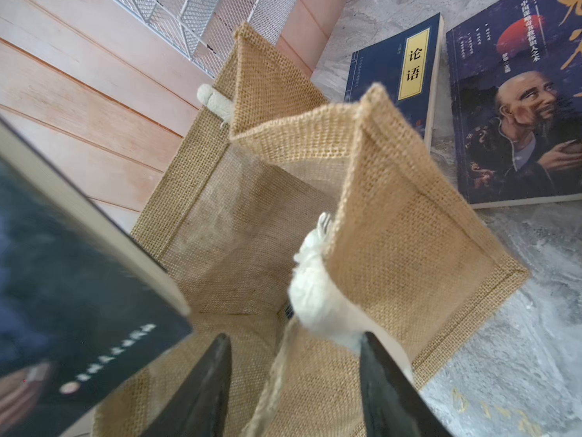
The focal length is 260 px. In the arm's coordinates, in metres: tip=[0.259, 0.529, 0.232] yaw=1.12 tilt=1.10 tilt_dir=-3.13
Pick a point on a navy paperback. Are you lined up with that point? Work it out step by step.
Navy paperback: pixel (395, 76)
Spot straight below the gripper: (454, 343)
Offset right in the image: about 0.003 m
Offset up in the image: about 0.302 m
Image right, in the arm's axes = (cos(yaw), sin(yaw)) = (cos(1.12), sin(1.12)) = (0.436, 0.900)
Image up, in the arm's axes = (-sin(yaw), cos(yaw)) = (-0.900, 0.436)
Move = offset right * image right + offset up * image up = 0.003 * (0.436, 0.900) + 0.302 * (-0.900, 0.436) = (-0.270, 0.134) m
Target = tip + move = (0.259, 0.529) + (-0.270, 0.134) = (-0.011, 0.663) m
Length of the move = sqrt((-0.270)^2 + 0.134^2) = 0.301 m
Lined up (within 0.02 m)? 0.301 >= 0.02, so no
